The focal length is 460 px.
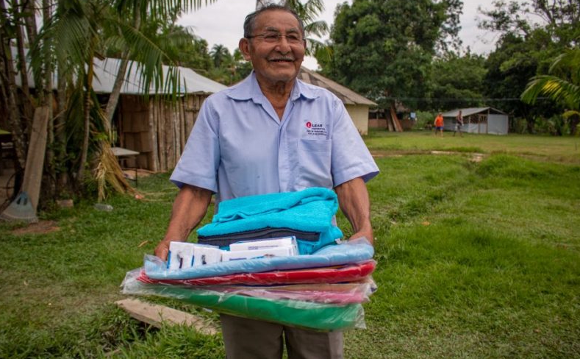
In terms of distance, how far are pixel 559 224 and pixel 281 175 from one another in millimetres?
5611

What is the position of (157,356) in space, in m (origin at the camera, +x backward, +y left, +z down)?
(-2.85, 0.82, 1.09)

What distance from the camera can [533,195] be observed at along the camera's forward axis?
811cm

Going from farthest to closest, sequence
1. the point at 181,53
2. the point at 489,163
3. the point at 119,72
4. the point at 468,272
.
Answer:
the point at 181,53
the point at 489,163
the point at 119,72
the point at 468,272

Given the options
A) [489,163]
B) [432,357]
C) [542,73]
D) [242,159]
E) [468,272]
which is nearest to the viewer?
[242,159]

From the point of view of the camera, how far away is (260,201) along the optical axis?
1.66 meters

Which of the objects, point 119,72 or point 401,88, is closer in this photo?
point 119,72

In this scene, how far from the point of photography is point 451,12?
3545 cm

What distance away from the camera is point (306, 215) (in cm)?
154

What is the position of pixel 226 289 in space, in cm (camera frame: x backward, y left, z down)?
(-137, 19, 33)

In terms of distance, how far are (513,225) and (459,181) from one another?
350 cm

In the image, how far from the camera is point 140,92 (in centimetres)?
1124

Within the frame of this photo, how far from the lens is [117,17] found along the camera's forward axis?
678 centimetres

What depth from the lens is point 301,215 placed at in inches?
60.6

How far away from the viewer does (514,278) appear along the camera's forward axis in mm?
4081

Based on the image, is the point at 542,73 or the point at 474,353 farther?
the point at 542,73

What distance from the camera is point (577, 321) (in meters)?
3.36

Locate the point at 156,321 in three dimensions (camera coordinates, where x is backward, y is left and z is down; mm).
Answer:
(-3239, 933, 998)

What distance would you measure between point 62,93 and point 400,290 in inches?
232

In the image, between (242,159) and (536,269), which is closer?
(242,159)

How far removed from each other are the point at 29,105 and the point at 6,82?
1.53 ft

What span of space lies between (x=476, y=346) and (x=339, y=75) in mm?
29729

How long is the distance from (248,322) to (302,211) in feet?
1.75
